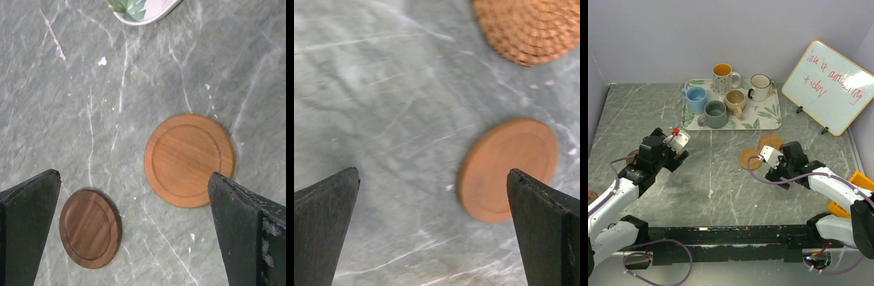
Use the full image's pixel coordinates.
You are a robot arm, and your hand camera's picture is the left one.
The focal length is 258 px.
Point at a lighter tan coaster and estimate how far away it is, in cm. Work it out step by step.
Location: (189, 159)
Endpoints: (156, 193), (220, 125)
Size in the image = √((220 − 156)² + (193 − 125)²) = 93 px
True size ≈ 9.0 cm
Distance from the camera = focal length × true size / size in the image = 258 × 9.0 / 93 = 25.0 cm
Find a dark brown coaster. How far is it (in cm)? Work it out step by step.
Location: (90, 228)
Endpoints: (90, 189), (90, 269)
Size in the image = 269 − 189 = 80 px
True size ≈ 9.0 cm
Distance from the camera = focal length × true size / size in the image = 258 × 9.0 / 80 = 29.0 cm
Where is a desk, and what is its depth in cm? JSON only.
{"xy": [278, 77], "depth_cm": 21.8}
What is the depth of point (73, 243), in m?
0.307
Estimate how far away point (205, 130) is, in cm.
23.8
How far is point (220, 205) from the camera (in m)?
0.126
